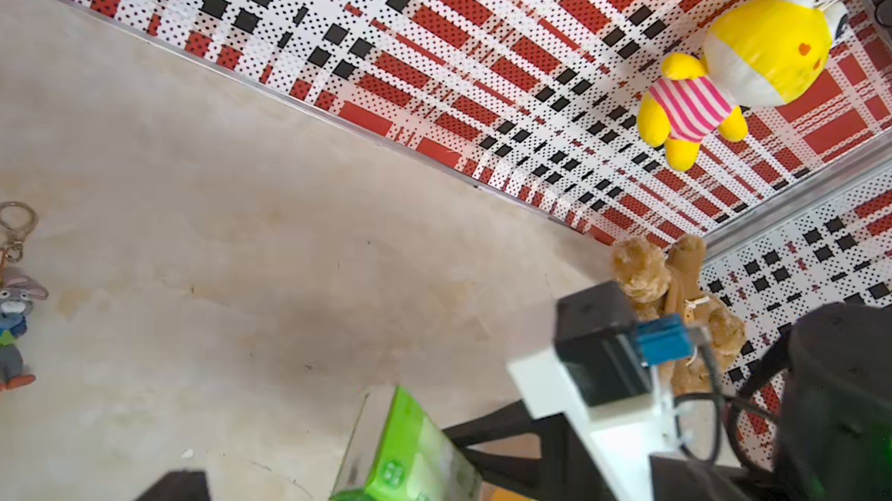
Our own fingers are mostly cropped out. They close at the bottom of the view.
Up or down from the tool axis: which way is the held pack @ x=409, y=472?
Down

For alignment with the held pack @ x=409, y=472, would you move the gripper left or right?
Left

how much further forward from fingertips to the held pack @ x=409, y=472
9.8 cm

